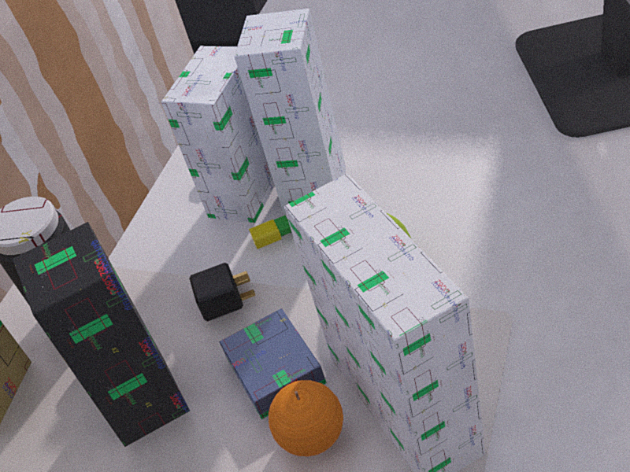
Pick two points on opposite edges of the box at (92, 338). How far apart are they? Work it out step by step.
Actual span ~ 6.9 cm
Opposite edges: (62, 356), (138, 314)
Span in pixels = sqrt((138 - 62)**2 + (356 - 314)**2) = 87 px
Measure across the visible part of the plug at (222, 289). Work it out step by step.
Actual span ~ 5.0 cm
Opposite edges: (214, 267), (231, 312)
Span in pixels = sqrt((231 - 214)**2 + (312 - 267)**2) = 48 px
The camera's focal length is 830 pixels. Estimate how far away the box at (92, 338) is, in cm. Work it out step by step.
Depth = focal length * actual span / span in pixels = 830 * 6.9 / 87 = 65.8 cm
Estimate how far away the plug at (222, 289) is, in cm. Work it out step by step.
Depth = focal length * actual span / span in pixels = 830 * 5.0 / 48 = 86.5 cm
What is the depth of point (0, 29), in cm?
125.4
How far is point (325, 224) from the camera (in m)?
0.628
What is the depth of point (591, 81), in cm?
99.6
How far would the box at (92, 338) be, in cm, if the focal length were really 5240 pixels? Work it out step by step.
Depth = focal length * actual span / span in pixels = 5240 * 6.9 / 87 = 415.6 cm
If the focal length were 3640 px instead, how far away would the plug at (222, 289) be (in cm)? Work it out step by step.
Depth = focal length * actual span / span in pixels = 3640 * 5.0 / 48 = 379.2 cm
